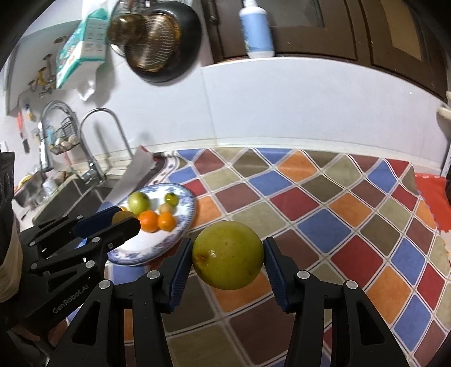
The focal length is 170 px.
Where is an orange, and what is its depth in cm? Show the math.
Pixel: (166, 222)
Edges: (167, 211), (167, 231)
Span in pixels = 231 - 211 = 20 px
Real span ~ 3.3 cm
Depth = focal length * real span / span in pixels = 170 * 3.3 / 20 = 28.1 cm
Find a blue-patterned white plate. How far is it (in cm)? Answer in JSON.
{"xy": [146, 246], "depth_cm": 25.9}
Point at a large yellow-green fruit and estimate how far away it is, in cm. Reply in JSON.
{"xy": [227, 255], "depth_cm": 9.6}
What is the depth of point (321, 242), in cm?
22.0
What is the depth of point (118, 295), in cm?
6.1
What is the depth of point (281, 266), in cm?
8.5
